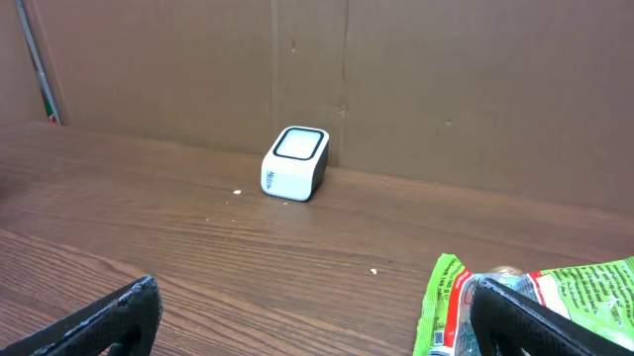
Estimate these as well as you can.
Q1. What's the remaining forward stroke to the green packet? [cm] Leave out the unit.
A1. 10.8

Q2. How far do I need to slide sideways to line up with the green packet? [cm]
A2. right: 20.1

